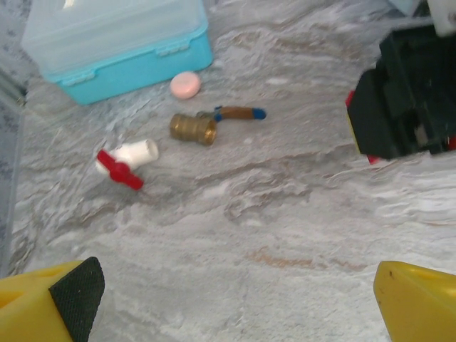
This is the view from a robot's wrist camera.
Input: The pink disc or the brass fitting near x=186, y=128: which one is farther away from the camera?
Output: The pink disc.
Input: Could you tell me how long the brass fitting near x=186, y=128 is in the real world?
Output: 2.5 inches.
Input: Depth reading at the red handle near x=121, y=174?
Output: 13.8 inches.
Input: What gripper opening do I need for the brass fitting near x=186, y=128?
Output: 1.2 inches.
Input: I'm curious how wide the pink disc is.
Output: 1.9 inches.
